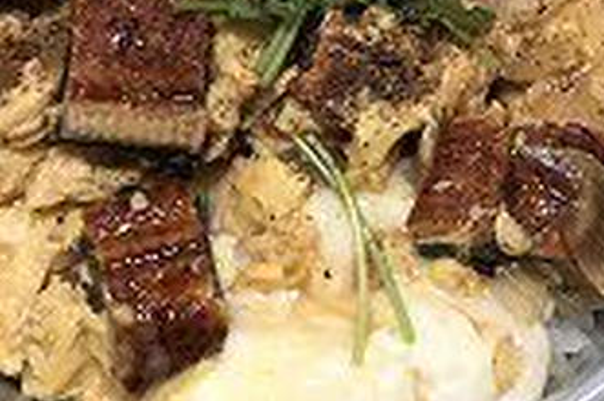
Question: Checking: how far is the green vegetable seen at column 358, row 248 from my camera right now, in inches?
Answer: 16.4 in or so.

